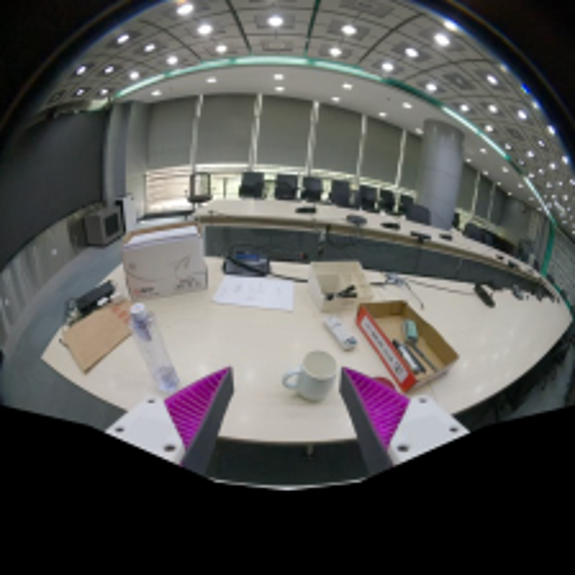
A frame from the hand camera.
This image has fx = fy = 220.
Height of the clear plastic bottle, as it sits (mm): 236
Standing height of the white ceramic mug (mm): 102
